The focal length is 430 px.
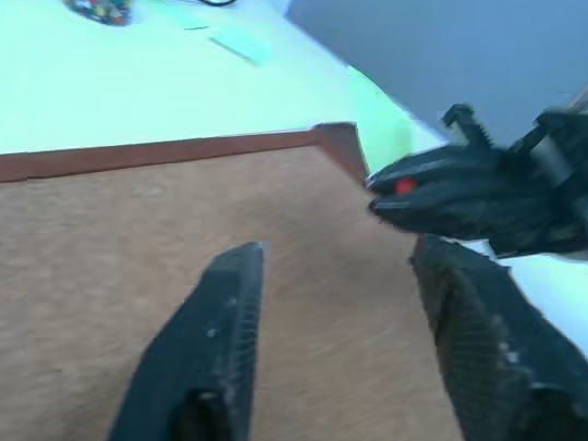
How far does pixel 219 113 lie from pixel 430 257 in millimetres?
304

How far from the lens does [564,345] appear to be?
0.214 ft

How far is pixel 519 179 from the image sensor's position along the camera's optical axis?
0.550ft

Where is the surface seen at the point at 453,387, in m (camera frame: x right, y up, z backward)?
(0.030, -0.032, -0.080)

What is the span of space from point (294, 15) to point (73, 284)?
0.833m

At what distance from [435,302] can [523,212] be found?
0.093 meters

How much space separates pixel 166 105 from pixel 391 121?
0.699ft

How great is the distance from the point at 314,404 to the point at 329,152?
0.238 meters

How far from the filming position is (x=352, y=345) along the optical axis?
21.5cm

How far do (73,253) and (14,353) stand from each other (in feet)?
0.160

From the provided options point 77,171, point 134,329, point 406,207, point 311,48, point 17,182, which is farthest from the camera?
point 311,48

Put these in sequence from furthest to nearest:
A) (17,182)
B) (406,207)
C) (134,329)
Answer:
(17,182) > (134,329) > (406,207)

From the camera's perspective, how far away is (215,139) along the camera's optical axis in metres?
0.302

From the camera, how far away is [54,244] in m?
0.181

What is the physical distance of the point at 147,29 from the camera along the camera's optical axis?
43.1cm

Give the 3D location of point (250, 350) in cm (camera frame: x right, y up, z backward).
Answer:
(-0.7, -2.3, -7.6)

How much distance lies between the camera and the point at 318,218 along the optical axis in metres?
0.290

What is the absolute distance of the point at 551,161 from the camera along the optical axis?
6.34 inches

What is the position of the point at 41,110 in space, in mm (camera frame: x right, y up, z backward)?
(-151, 66, -259)

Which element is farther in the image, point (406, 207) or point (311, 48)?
point (311, 48)

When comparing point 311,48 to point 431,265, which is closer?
point 431,265

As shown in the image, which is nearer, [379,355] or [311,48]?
[379,355]

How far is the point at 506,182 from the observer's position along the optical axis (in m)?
0.165
